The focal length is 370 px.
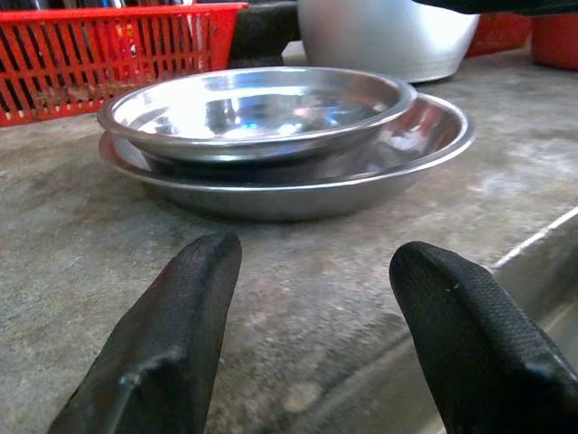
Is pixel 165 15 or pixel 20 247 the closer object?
pixel 20 247

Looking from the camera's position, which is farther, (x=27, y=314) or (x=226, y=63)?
(x=226, y=63)

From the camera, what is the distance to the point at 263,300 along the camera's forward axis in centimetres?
11.9

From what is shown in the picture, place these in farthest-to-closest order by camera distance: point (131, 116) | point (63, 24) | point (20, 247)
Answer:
point (63, 24) > point (131, 116) > point (20, 247)

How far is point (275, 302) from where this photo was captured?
0.386 feet

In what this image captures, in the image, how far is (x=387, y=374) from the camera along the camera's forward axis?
0.11 m

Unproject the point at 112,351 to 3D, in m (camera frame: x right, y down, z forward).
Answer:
(-0.030, 0.023, 0.061)

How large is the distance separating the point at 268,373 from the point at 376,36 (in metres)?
0.36

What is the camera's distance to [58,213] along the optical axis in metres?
0.17

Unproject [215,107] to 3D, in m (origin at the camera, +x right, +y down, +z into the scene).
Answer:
(-0.045, -0.065, 0.218)

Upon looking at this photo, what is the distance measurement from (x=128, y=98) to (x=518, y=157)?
220 millimetres

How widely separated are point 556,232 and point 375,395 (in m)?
0.11

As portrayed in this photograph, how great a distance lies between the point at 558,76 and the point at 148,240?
48.9 centimetres

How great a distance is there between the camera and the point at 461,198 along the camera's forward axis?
0.570ft

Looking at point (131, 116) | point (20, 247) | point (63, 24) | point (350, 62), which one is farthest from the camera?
point (350, 62)

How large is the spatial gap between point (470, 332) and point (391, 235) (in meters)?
0.08

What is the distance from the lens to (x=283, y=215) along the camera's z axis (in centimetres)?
14.7

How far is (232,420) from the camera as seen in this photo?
0.08 meters

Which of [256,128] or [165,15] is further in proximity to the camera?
[165,15]

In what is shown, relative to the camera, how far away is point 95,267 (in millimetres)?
137

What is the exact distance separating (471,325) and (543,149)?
0.21 meters

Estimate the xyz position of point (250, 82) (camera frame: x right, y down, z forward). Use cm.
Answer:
(-2.5, -8.2, 22.4)

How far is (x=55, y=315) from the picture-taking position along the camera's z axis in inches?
4.58
